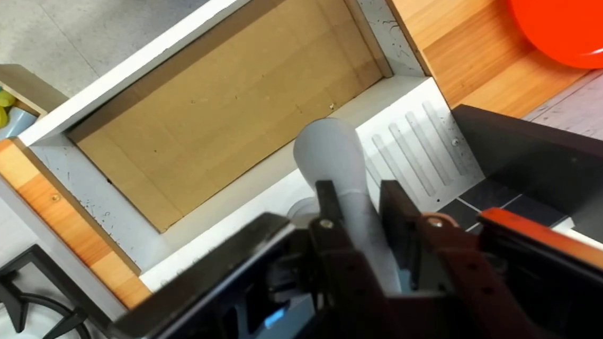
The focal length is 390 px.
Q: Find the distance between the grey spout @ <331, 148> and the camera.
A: approximately 18.9 cm
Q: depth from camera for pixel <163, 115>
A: approximately 42.3 cm
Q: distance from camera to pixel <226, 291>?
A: approximately 9.3 cm
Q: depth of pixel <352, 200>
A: approximately 16.6 cm
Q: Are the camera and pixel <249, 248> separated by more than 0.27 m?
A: no
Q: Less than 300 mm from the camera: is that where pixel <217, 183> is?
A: no
